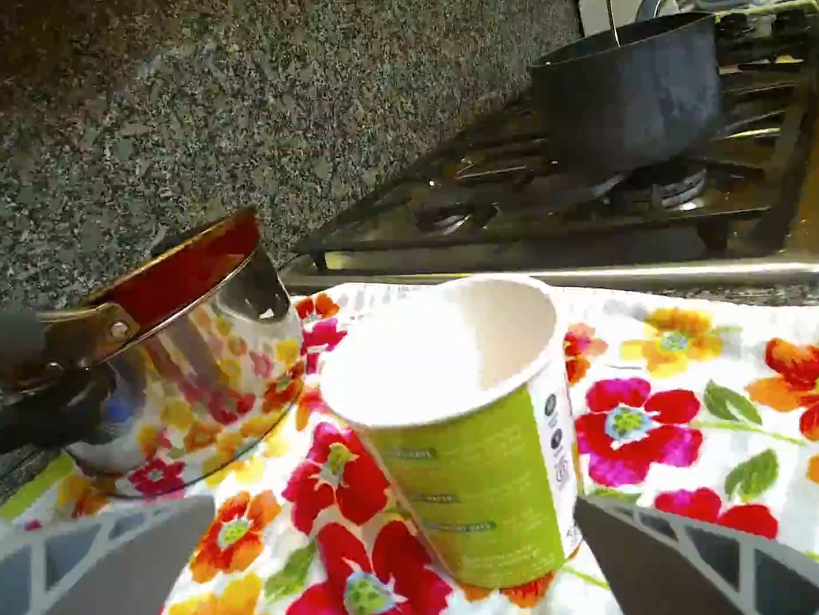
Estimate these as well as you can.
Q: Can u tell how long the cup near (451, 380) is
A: 0.114 metres
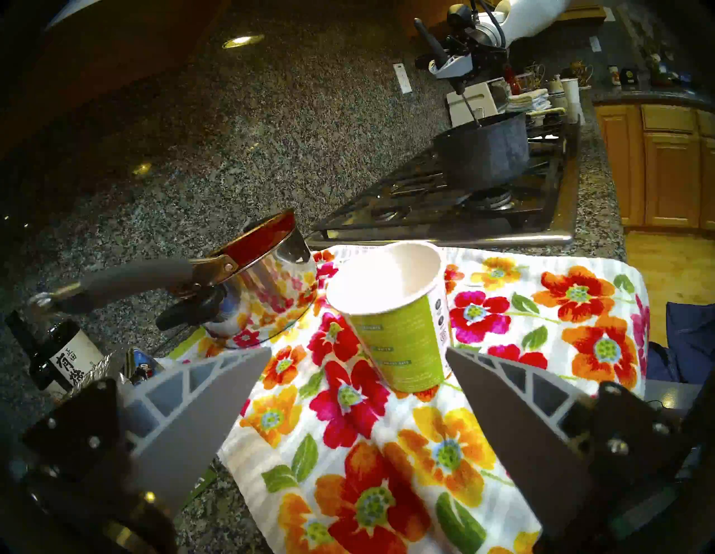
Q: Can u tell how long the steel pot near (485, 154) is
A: 0.136 metres
